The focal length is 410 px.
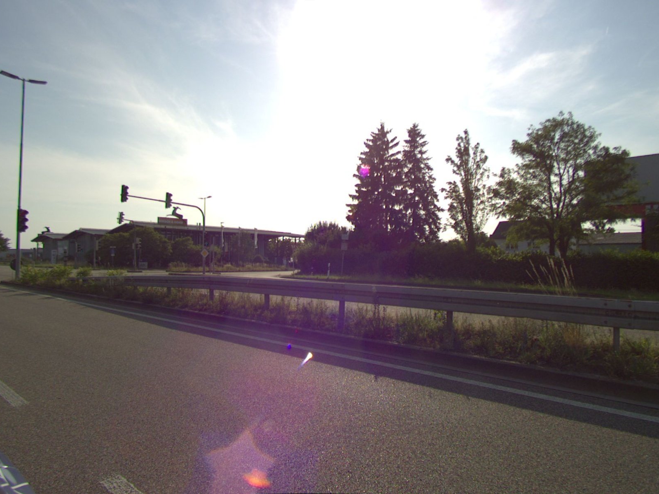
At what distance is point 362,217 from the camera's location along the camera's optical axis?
4458cm

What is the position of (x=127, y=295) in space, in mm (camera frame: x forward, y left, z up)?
(11843, 5932, -1394)

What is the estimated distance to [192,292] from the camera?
1072cm

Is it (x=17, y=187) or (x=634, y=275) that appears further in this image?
(x=634, y=275)

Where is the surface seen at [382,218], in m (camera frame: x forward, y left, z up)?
(43.41, -5.53, 2.90)

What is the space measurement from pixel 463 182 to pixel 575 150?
23.6 feet

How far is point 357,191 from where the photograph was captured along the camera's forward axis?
46212 millimetres

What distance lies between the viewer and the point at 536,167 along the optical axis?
26.8 meters

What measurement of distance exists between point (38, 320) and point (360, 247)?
32.5m

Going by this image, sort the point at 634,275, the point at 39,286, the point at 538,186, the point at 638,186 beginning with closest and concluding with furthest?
the point at 39,286 → the point at 634,275 → the point at 638,186 → the point at 538,186

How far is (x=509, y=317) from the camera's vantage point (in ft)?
19.3

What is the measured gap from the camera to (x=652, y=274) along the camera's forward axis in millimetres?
22972

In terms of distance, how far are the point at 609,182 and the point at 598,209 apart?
158 centimetres

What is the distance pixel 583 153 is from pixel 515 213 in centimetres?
647

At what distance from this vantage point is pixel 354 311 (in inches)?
406

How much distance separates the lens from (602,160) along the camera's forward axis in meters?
24.9

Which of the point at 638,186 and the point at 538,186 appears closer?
the point at 638,186

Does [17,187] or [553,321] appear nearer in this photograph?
[553,321]

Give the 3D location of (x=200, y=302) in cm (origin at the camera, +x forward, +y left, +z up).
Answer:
(962, 305, -128)

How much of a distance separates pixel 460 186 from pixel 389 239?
28.7ft

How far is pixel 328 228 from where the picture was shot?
47.4 metres

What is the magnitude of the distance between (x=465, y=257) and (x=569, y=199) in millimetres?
7359

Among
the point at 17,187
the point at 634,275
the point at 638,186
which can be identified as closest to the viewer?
the point at 17,187
